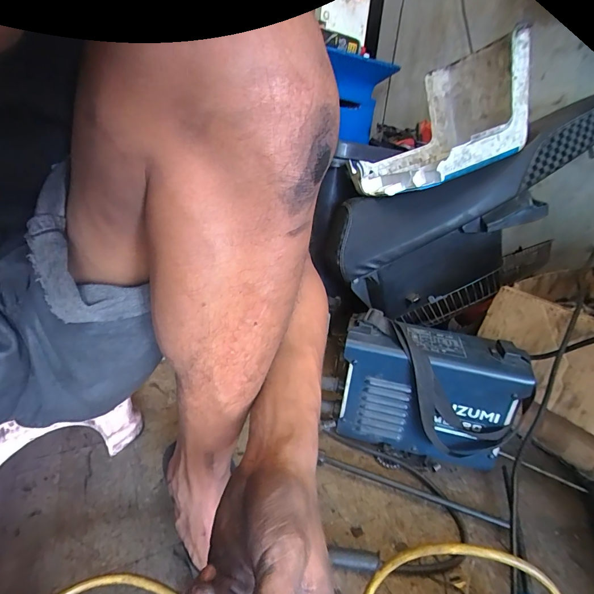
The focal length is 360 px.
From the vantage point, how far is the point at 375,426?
1.889ft

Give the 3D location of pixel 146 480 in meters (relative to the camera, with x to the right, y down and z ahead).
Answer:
(-0.201, 0.246, 0.487)

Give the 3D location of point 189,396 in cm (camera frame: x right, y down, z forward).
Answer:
(-8.2, 7.6, 27.8)

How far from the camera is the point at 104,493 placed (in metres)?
0.46

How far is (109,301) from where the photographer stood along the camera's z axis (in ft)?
0.80

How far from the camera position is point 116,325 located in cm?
27.6

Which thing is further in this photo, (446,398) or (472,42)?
(472,42)

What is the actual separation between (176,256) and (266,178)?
0.211ft

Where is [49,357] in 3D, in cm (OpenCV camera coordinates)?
(-22.0, 5.4, 32.2)

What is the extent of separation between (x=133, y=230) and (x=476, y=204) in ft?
2.36

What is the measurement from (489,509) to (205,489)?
393mm

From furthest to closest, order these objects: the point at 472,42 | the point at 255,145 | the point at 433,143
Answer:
the point at 472,42, the point at 433,143, the point at 255,145

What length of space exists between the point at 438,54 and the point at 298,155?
5.623ft

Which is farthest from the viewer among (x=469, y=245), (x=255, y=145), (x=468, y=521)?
(x=469, y=245)

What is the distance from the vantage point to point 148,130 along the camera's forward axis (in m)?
0.16

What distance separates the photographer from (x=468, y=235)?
0.79 meters

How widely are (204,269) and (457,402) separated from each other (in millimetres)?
470

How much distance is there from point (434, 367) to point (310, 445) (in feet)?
1.04

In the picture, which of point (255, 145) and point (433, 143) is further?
point (433, 143)

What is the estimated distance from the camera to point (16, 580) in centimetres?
36.6

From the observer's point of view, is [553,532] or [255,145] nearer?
[255,145]

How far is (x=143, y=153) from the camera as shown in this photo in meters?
0.17

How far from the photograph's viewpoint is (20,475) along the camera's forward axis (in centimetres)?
47.4
